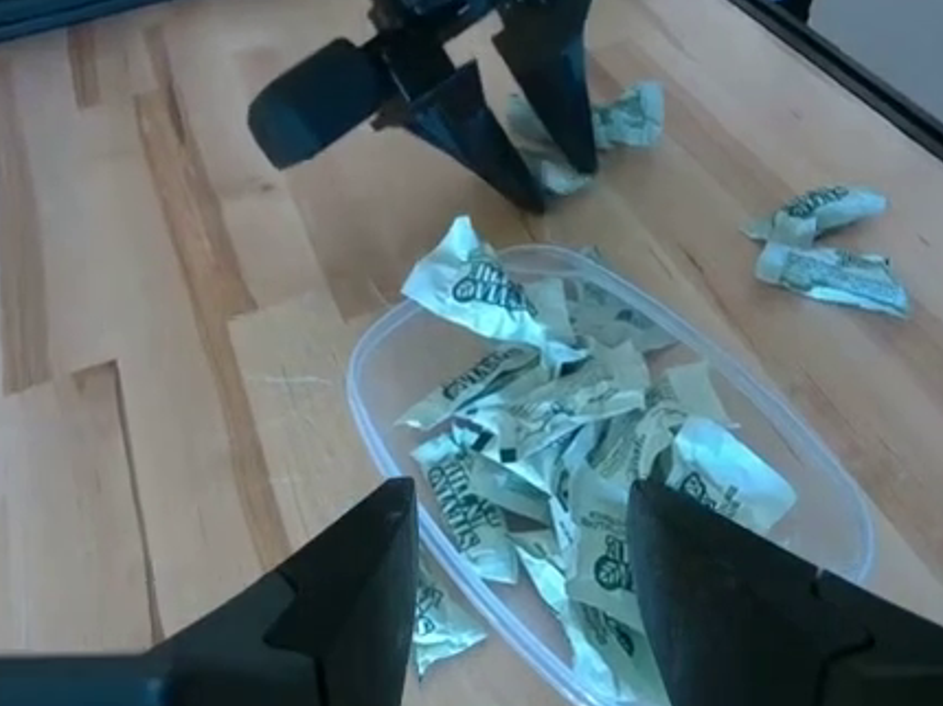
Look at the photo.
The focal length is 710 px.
Suppose the packet located at (821,211) moved straight down the image without any sideways drift. Would it end up in the right half of the frame?
Yes.
If you stood opposite the camera facing the lens, which side is the packet located at (821,211) on, left or right?
Left.
